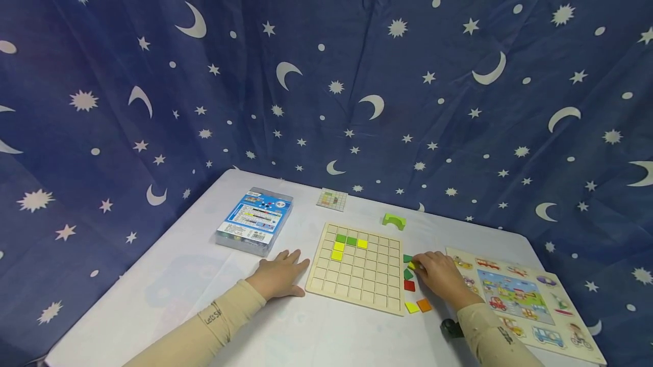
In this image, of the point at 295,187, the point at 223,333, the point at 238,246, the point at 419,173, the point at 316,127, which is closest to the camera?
the point at 223,333

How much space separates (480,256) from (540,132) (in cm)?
38.5

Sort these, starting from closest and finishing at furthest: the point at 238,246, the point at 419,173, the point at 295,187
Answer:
the point at 238,246 → the point at 419,173 → the point at 295,187

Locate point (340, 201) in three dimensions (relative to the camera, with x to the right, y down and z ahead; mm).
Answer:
(45, 64, 784)

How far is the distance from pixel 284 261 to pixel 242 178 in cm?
39.5

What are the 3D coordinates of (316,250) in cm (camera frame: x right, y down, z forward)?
(-2.5, 18.7, 61.7)

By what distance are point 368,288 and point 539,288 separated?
46.0cm

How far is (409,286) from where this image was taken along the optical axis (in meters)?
0.580

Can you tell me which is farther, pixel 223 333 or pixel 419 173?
pixel 419 173

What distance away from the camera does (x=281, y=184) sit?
31.52 inches

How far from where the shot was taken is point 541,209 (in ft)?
2.340

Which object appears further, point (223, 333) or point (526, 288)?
point (526, 288)

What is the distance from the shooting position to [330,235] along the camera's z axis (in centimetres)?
66.0

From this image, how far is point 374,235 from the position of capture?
0.682 meters

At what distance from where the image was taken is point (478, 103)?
55.2cm

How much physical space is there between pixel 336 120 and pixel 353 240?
1.152 feet

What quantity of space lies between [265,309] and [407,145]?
54.1cm

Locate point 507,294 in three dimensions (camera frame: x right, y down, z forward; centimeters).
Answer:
(44.6, 30.3, 60.1)

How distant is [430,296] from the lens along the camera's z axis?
56.7 centimetres

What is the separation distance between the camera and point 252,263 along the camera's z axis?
0.566 meters

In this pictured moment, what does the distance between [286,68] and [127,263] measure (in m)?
0.566

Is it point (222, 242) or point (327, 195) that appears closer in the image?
point (222, 242)

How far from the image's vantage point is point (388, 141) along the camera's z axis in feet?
2.108
